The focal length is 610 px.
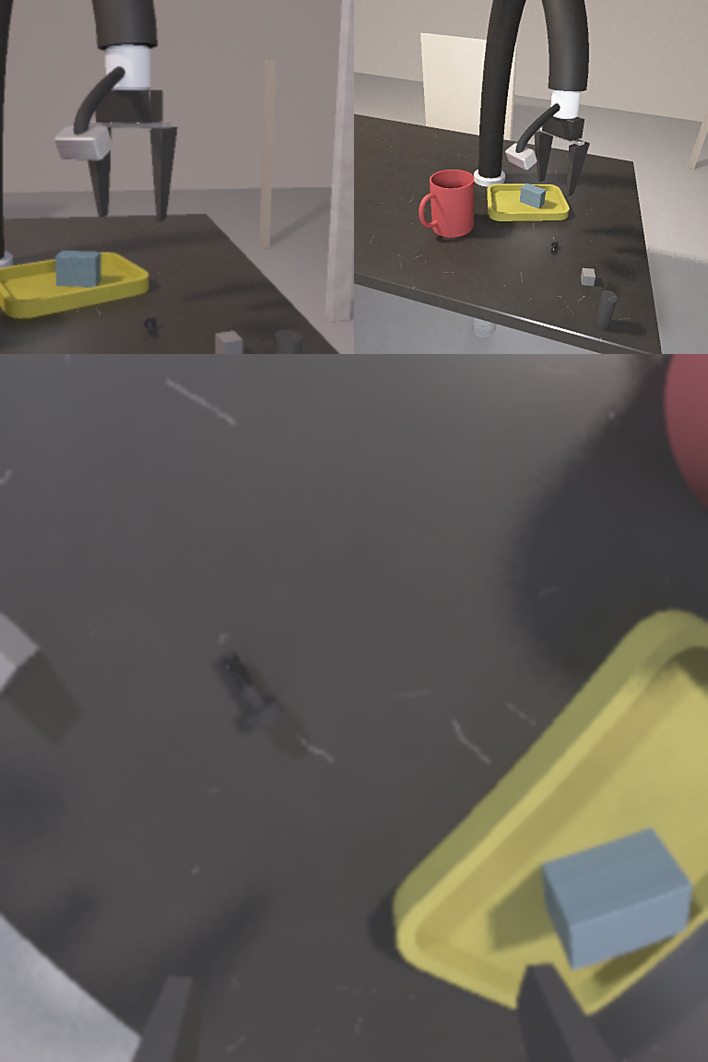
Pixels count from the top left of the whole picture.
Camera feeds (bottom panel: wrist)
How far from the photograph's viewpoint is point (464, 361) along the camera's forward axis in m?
0.179

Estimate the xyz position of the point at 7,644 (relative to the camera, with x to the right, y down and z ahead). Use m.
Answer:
(-0.126, -0.023, 0.196)

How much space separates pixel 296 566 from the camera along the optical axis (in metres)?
0.206

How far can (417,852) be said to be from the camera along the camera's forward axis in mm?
261

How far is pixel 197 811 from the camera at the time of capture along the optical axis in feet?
0.806

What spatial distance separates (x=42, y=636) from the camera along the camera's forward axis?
0.209 metres

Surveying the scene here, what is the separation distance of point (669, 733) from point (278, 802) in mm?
170

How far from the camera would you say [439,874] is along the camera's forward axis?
247 mm

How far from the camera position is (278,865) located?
26.0 centimetres

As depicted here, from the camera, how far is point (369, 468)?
193 mm

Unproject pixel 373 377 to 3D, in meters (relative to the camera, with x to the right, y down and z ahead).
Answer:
(0.008, -0.109, 0.180)

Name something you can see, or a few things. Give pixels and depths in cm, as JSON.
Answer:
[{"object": "tray", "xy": [633, 783], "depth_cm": 24.9}, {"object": "block", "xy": [615, 896], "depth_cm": 23.2}]
